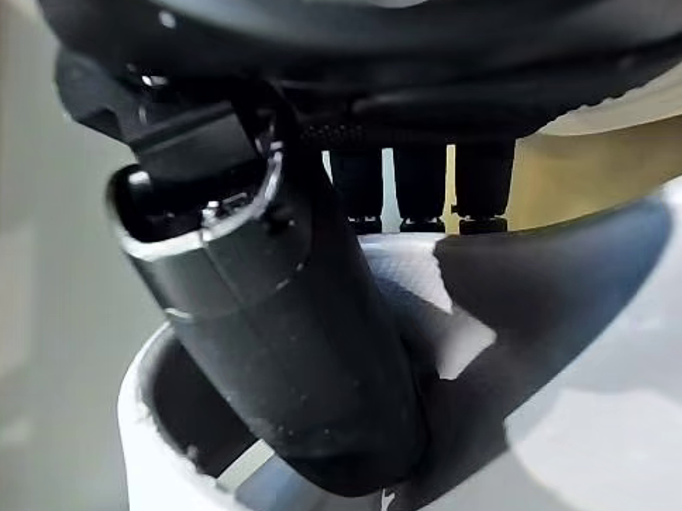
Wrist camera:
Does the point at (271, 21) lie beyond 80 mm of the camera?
No.
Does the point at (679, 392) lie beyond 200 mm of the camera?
No.
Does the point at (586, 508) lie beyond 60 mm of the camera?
Yes.
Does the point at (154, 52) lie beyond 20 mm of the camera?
Yes.
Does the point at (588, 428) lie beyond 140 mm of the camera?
No.
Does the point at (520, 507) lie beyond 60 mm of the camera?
Yes.
